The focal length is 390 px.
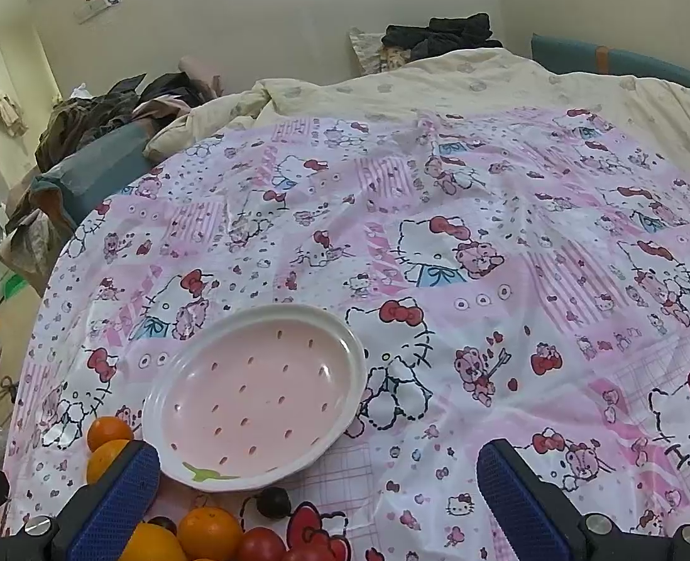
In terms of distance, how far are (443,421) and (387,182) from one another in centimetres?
40.0

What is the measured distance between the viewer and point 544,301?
0.33 metres

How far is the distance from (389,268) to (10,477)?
520 millimetres

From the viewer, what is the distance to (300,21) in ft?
4.56

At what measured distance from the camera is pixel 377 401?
29.2 centimetres

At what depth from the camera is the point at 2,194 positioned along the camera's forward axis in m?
2.02

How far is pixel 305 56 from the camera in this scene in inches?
57.91

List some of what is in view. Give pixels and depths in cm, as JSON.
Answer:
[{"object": "pink plate", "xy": [183, 368], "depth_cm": 34.6}, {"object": "pink cartoon-print cloth", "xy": [523, 305], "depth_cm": 33.2}]

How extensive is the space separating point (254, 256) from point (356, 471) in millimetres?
309

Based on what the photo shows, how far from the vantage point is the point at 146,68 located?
4.376ft

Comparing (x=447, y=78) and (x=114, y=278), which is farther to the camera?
(x=447, y=78)

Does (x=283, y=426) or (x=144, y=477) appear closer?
(x=144, y=477)

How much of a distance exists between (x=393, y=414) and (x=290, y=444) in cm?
8.2

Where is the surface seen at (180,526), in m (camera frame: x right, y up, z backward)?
(-0.108, -0.160, -0.202)

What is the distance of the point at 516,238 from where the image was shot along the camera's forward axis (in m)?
0.39

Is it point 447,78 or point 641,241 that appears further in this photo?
point 447,78

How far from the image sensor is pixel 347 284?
416 millimetres

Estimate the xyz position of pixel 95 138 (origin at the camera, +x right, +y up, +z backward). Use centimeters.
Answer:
(-60.4, 37.7, -77.4)
